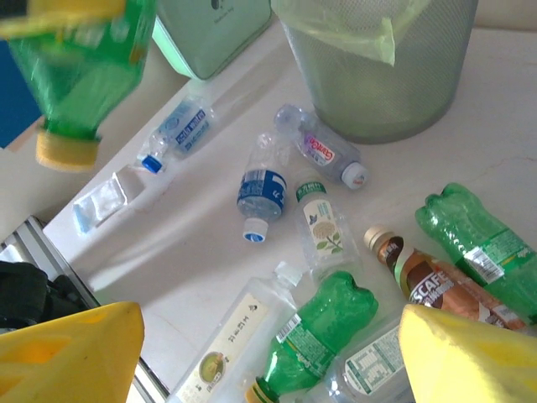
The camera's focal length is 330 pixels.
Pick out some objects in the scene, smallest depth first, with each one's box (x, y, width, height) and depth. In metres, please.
1. brown Nescafe bottle: [364, 226, 162, 104]; 0.309 m
2. clear bottle with beige label: [167, 263, 135, 140]; 0.329 m
3. clear bottle with beige label: [295, 169, 67, 115]; 0.351 m
4. mesh trash bin: [272, 0, 205, 144]; 0.372 m
5. clear bottle with blue label: [237, 133, 53, 110]; 0.426 m
6. soda water bottle: [274, 105, 95, 85]; 0.427 m
7. clear bottle with blue label: [138, 95, 78, 79]; 0.583 m
8. light green box: [153, 0, 119, 80]; 0.652 m

